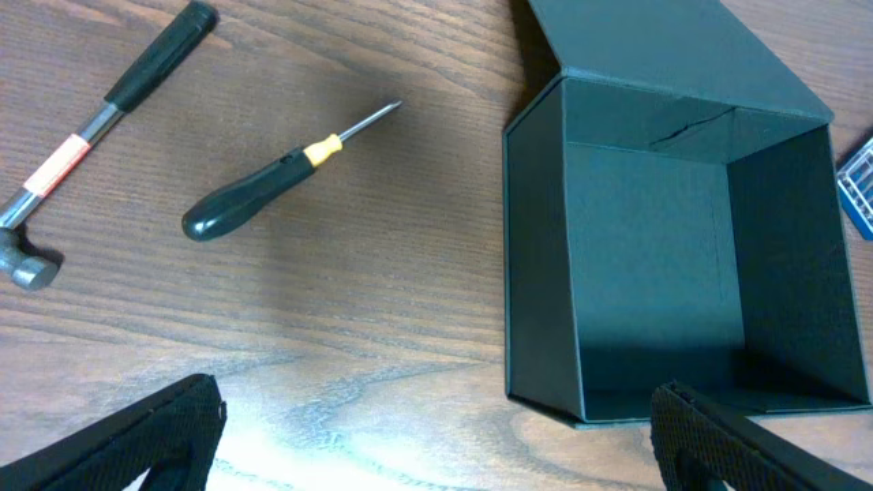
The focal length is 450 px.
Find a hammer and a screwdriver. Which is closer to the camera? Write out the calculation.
Hammer: pixel (32, 270), depth ~ 21.6 cm
Screwdriver: pixel (235, 202), depth ~ 24.3 cm
Comparison: 21.6 < 24.3
Closer to the camera: hammer
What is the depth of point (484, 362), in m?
0.283
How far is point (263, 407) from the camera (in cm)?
24.6
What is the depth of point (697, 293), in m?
0.333
